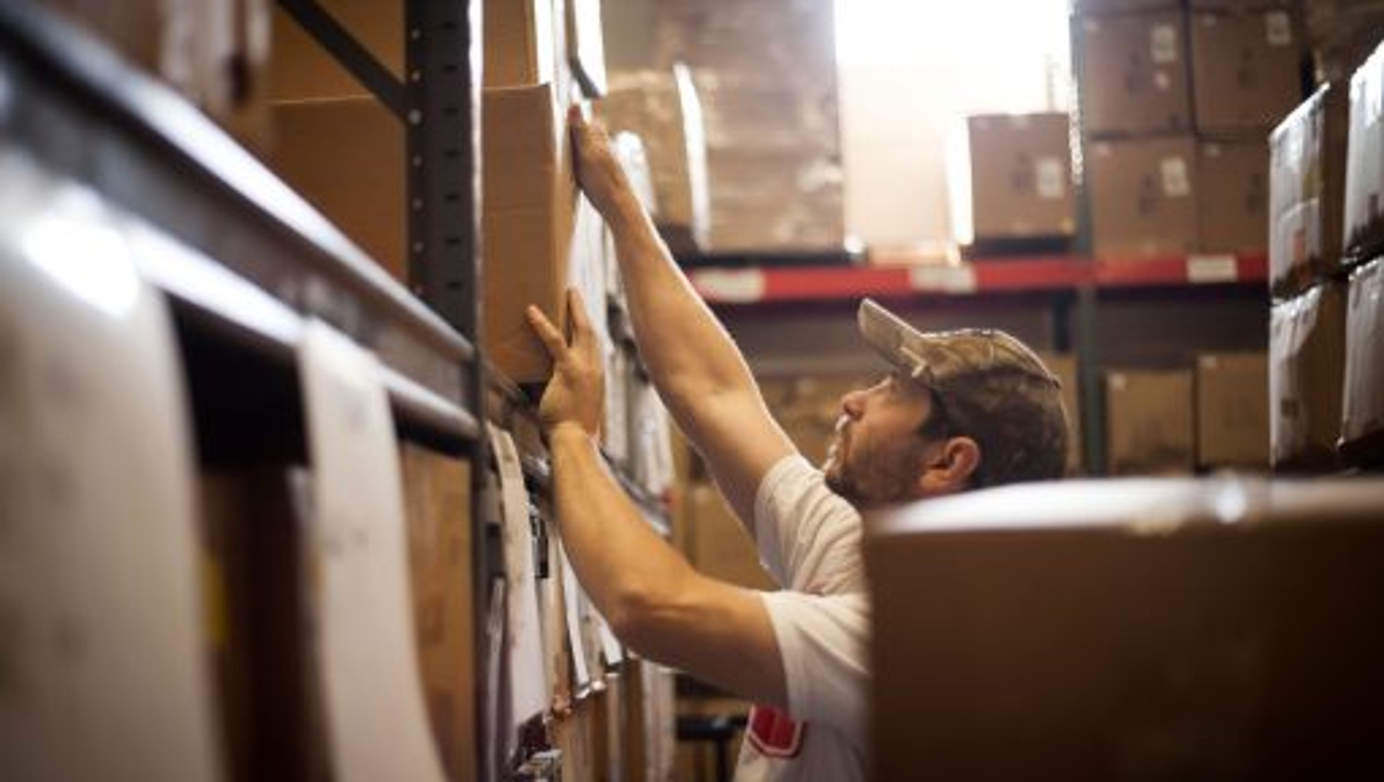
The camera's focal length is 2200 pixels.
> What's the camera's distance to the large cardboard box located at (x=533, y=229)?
approx. 259 cm
